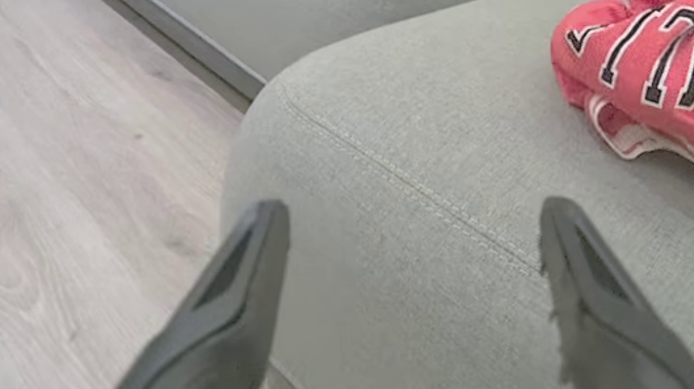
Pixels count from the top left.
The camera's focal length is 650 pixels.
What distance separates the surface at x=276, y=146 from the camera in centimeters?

about 47.1 cm

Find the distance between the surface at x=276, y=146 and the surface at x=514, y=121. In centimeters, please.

about 17.2 cm

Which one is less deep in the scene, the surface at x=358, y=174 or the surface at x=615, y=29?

the surface at x=615, y=29

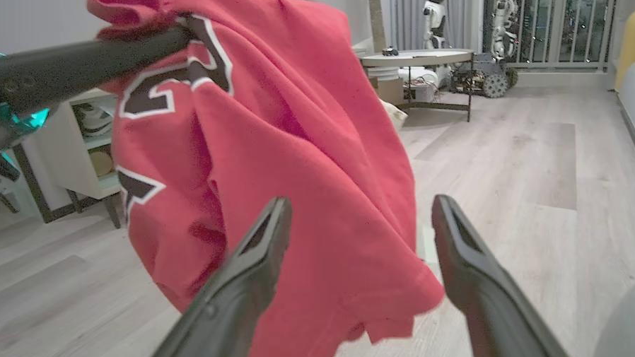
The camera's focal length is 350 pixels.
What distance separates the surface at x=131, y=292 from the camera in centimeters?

about 108.3 cm

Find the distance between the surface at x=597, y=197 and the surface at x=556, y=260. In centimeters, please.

about 47.2 cm

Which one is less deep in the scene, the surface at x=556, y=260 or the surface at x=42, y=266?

the surface at x=556, y=260

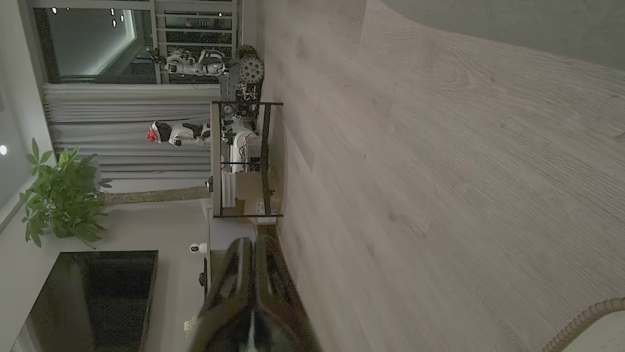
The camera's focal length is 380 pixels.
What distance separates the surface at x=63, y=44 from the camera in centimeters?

about 358.1 cm

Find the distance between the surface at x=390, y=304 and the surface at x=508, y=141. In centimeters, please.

about 60.6 cm

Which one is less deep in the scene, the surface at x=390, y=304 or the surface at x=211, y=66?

the surface at x=390, y=304

